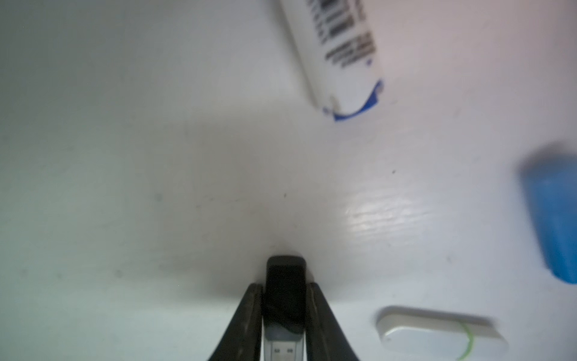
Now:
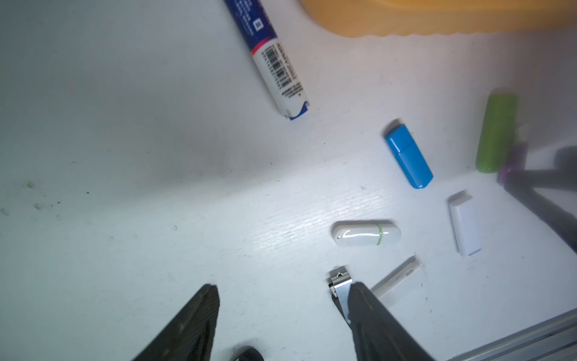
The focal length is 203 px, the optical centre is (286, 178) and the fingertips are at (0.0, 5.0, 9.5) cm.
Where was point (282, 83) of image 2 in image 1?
[331, 28]
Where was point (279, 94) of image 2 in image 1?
[320, 59]
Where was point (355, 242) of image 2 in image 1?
[416, 347]
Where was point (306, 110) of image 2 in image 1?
[375, 102]
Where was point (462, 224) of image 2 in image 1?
out of view
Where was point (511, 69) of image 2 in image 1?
out of view
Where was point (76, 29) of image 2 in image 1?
out of view
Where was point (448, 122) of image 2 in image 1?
out of view
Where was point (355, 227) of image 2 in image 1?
[422, 326]
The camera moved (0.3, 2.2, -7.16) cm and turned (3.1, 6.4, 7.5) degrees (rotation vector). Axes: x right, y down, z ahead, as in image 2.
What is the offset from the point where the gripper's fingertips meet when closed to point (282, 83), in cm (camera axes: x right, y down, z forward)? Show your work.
Same point in image 1: (331, 28)
Lens distortion: small
Corrected for the turn = (331, 28) rotated by (-3.1, -6.4, -7.5) degrees = (288, 43)
Parallax in y = 43 - 83 = -40 px
Pixels from centre = 43 - 178 = -135 px
Depth = (focal length * move down - pixels from centre * move ahead) / parallax = (203 * 2.2 - (-135) * (-7.16)) / (-40) = (446.6 - 966.6) / (-40) = -520 / (-40) = 13.0 cm
Right of the camera ~ -0.2 cm
Down from the camera ~ -5.7 cm
From the fingertips = (right, down, depth) - fingertips = (-0.2, -5.7, 13.0) - (0.0, 5.0, 9.5) = (-0.2, -10.7, 3.5) cm
If I closed now, would that point be between the fingertips? no
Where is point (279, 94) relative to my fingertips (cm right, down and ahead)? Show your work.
Same point in image 1: (320, 59)
Lens distortion: small, but non-square pixels can throw off triangulation
Depth by eye ~ 12.7 cm
Right of the camera ~ -0.4 cm
Down from the camera ~ -4.9 cm
From the fingertips = (right, down, depth) - fingertips = (-0.4, -4.9, 12.7) - (0.0, 5.0, 9.5) = (-0.4, -9.9, 3.2) cm
If I closed now, would that point be between the fingertips? no
